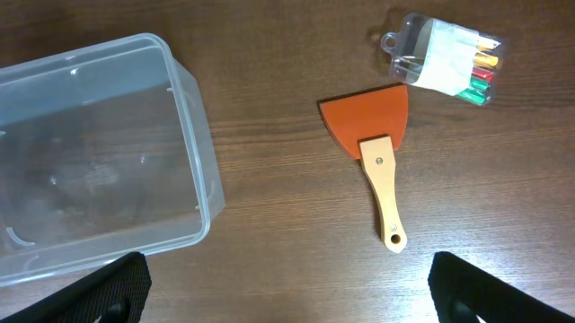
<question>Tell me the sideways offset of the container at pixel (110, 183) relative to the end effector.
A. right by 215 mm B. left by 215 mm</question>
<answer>B</answer>
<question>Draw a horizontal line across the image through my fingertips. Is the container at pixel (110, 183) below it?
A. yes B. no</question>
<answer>B</answer>
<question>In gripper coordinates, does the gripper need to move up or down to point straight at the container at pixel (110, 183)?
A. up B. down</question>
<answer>B</answer>
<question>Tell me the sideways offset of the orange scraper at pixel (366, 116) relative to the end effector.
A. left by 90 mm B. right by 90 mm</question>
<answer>B</answer>
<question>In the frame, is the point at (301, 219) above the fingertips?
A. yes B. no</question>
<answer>A</answer>
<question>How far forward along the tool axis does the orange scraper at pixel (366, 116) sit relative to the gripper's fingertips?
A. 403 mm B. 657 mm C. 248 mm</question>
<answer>C</answer>
